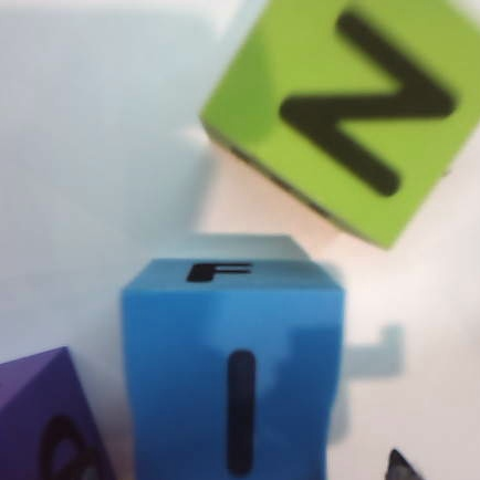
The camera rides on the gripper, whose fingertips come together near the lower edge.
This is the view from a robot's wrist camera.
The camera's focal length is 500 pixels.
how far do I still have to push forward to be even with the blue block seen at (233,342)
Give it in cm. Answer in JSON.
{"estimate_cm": 2.6}
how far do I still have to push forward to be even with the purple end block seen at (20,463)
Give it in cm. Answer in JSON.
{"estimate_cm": 1.5}
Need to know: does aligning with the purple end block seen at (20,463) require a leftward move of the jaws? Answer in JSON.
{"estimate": true}
